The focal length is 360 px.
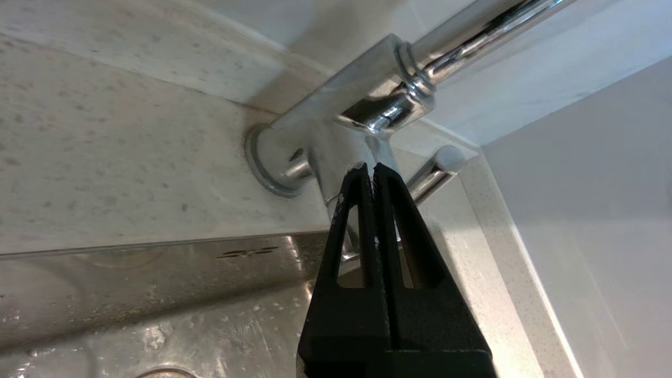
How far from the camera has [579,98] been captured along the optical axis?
47.9 cm

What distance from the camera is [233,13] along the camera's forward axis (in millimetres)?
191

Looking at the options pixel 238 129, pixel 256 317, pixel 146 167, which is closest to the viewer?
pixel 146 167

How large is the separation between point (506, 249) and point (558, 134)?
177 mm

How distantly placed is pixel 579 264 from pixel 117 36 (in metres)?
0.556

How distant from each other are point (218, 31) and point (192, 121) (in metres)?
0.050

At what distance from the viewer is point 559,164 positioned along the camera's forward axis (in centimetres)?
49.1

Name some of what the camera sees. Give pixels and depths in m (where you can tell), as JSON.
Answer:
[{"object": "lever", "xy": [436, 169]}, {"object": "faucet", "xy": [373, 93], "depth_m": 0.165}]

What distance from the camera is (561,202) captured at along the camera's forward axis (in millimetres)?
488

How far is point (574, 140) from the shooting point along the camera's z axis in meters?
0.483

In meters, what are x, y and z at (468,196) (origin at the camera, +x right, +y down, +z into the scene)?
(0.202, 0.011, 0.548)

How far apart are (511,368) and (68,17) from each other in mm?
520

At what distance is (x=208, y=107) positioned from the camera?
217 mm

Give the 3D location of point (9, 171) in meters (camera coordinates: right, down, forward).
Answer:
(-0.117, -0.006, 0.130)

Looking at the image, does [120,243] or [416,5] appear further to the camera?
[416,5]

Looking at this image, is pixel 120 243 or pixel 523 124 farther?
pixel 523 124

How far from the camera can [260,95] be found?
24.1cm

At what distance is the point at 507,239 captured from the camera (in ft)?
1.713
